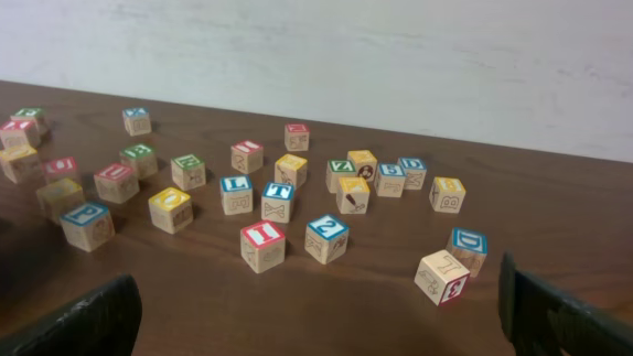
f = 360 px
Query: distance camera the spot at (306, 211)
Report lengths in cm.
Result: 40 centimeters
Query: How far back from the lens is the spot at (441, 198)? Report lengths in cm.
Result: 41 centimeters
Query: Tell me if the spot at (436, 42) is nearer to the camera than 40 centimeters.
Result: No
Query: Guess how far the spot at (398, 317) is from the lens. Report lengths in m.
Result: 0.29 meters
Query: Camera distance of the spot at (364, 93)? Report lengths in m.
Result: 0.59 meters
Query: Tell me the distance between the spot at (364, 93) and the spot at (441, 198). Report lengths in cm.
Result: 25 centimeters
